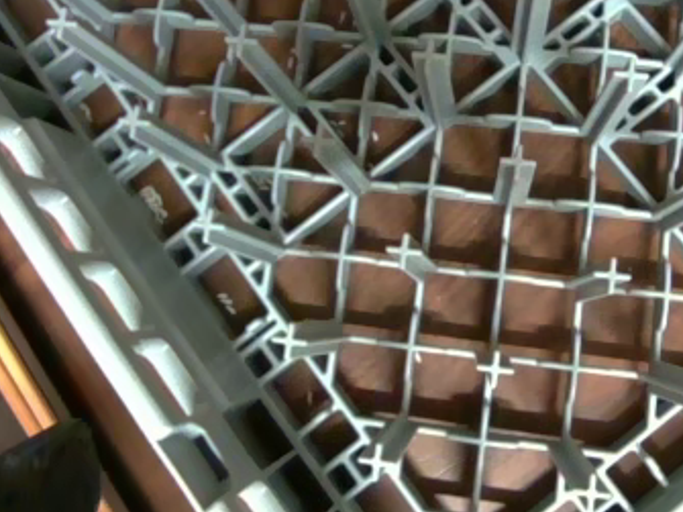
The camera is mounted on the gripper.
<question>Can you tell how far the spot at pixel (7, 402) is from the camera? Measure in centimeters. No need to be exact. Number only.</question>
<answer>37</answer>
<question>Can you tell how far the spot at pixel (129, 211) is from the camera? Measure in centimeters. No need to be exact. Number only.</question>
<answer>34</answer>
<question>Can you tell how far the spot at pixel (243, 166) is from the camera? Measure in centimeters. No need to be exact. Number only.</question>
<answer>34</answer>
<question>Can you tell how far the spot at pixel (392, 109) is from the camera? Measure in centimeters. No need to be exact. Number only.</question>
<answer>32</answer>
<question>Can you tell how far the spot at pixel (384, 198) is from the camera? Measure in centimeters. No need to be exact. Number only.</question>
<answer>33</answer>
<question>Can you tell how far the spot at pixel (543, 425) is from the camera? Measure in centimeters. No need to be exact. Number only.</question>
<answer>31</answer>
